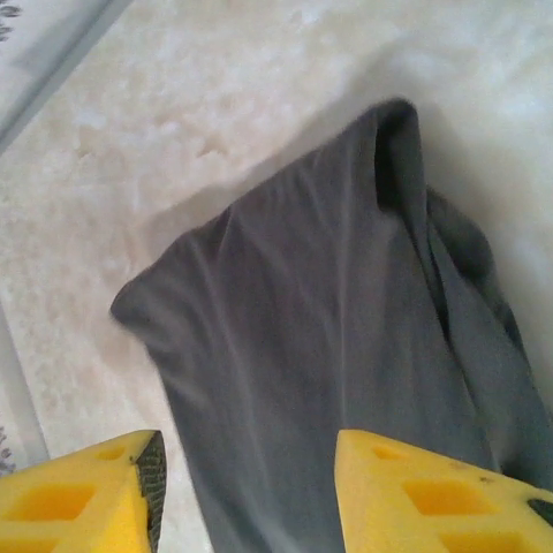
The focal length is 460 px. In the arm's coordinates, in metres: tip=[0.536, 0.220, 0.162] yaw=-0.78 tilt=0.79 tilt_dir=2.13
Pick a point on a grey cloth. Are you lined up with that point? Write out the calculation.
Grey cloth: pixel (334, 304)
Where the gripper would land if lowered vertically: (451, 317)
Gap right in the picture: about -0.054 m
Gap up in the picture: about -0.008 m, ignoring height (the point only appears above the landing spot because of the viewpoint)
Picture right, in the arm's axes = (cos(yaw), sin(yaw)) = (cos(-0.78), sin(-0.78)) = (0.711, -0.703)
Picture up, in the arm's axes = (-sin(yaw), cos(yaw)) = (0.703, 0.711)
Move = gap right * picture right + gap up * picture up = -0.054 * (0.711, -0.703) + (-0.008) * (0.703, 0.711) = (-0.044, 0.032) m
Goal = tip + move = (0.536, 0.220) + (-0.044, 0.032) = (0.492, 0.252) m
Distance to move = sqrt((-0.044)^2 + 0.032^2) = 0.054 m
Lined up (within 0.02 m)? 0.054 >= 0.02, so no
